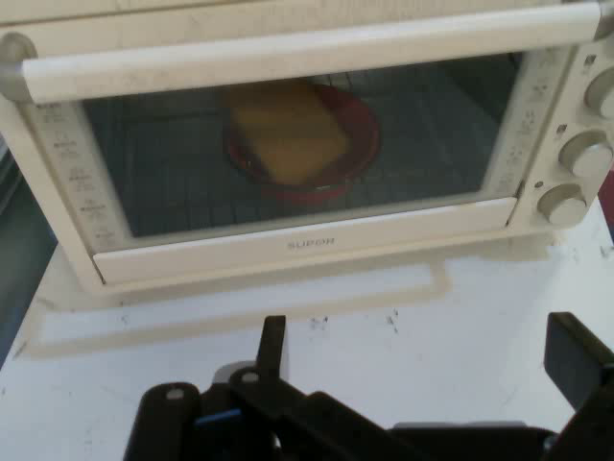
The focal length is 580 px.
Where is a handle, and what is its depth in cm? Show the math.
Position in the image: (390, 43)
Edges: (308, 32), (312, 74)
Span in pixels = √((312 - 308)² + (74 - 32)²) = 42 px
True span ≈ 2.3 cm
Distance = focal length × true span / span in pixels = 580 × 2.3 / 42 = 31.8 cm
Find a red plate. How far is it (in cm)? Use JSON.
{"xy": [352, 114], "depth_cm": 44.1}
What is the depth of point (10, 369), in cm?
53.7
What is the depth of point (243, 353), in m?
0.54
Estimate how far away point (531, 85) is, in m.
0.44
